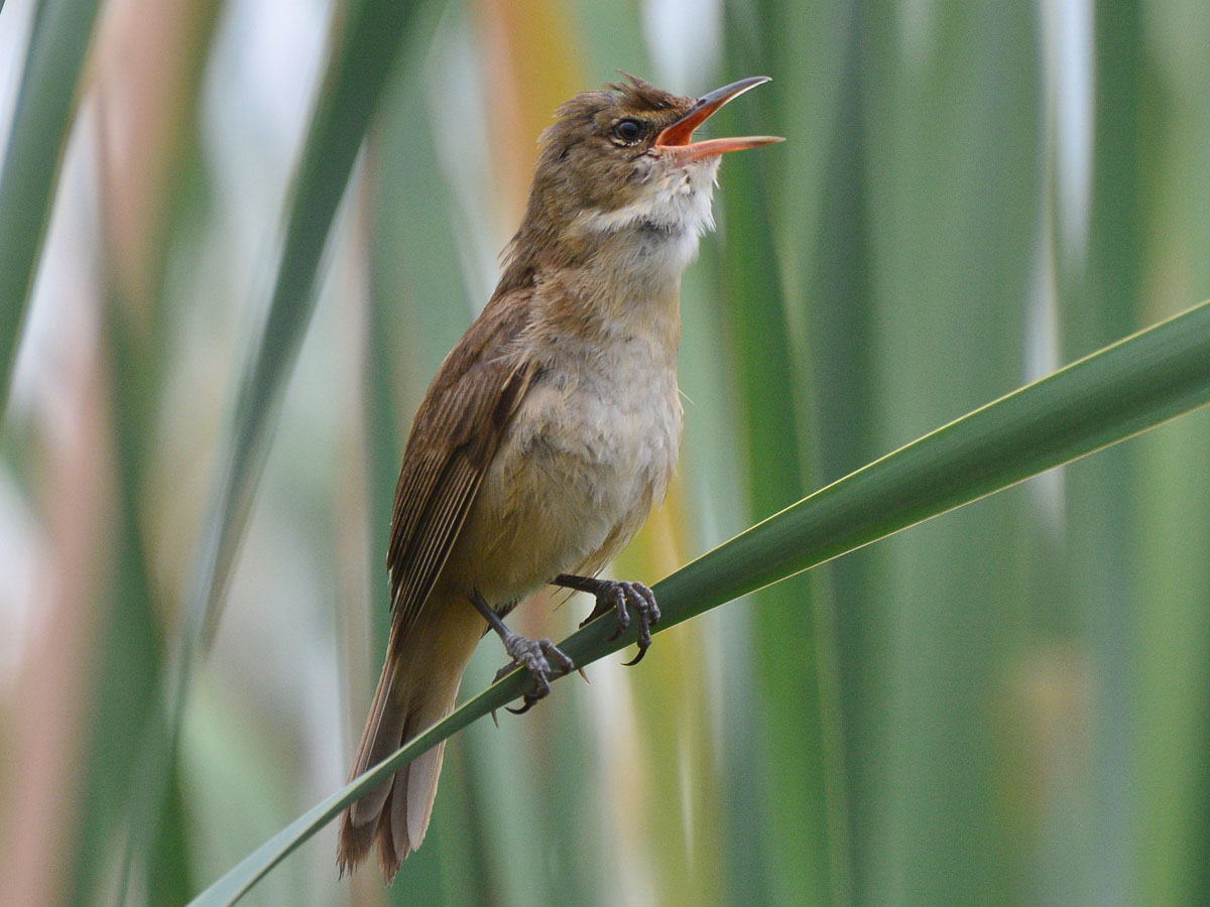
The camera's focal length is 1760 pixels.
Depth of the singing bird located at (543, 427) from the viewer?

The depth is 11.4 in.

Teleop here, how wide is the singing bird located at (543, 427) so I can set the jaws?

Best guess: 1.7 in.

